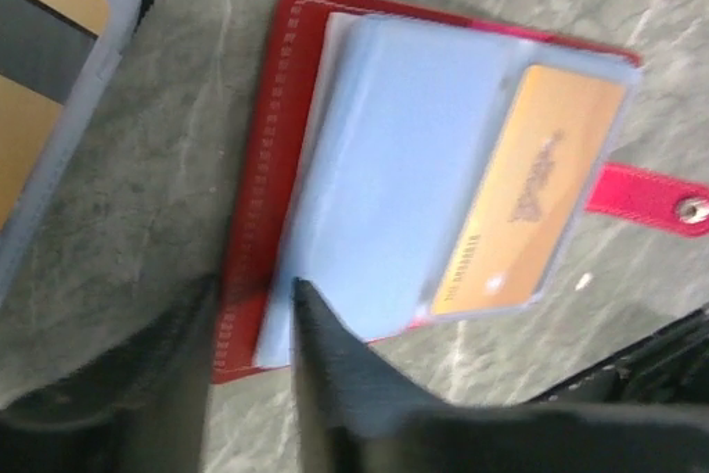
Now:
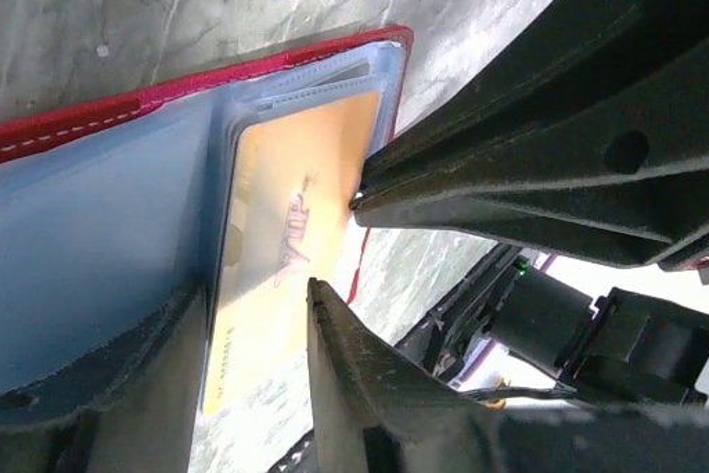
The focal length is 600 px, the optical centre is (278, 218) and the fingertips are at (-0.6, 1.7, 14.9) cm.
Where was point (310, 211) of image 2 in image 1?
[555, 165]
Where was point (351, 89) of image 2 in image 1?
[605, 70]
